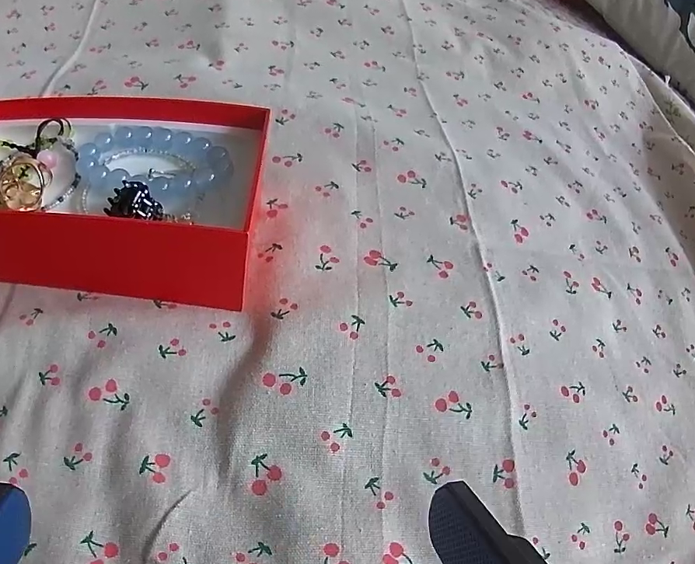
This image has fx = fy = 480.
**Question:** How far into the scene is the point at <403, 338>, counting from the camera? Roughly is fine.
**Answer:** approximately 0.23 m

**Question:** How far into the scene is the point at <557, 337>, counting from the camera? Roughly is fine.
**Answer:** approximately 0.25 m

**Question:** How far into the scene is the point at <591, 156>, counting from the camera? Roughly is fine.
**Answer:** approximately 0.38 m

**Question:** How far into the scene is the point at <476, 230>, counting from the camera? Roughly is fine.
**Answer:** approximately 0.29 m

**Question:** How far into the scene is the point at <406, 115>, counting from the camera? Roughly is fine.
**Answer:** approximately 0.35 m

